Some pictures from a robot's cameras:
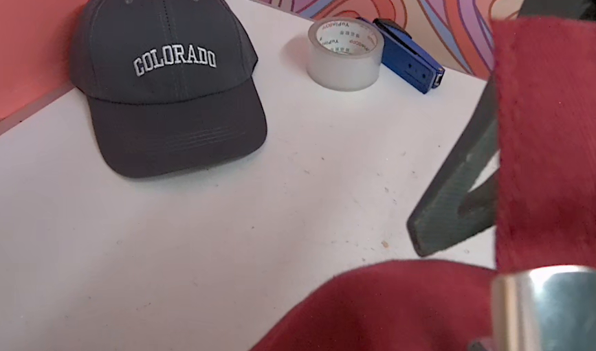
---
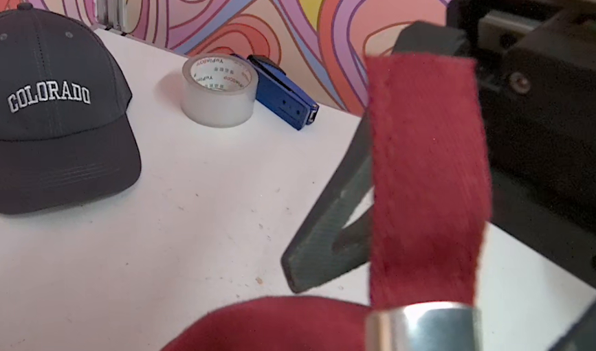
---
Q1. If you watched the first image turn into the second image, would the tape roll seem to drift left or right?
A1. left

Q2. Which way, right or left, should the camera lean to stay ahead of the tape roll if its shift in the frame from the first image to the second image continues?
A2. left

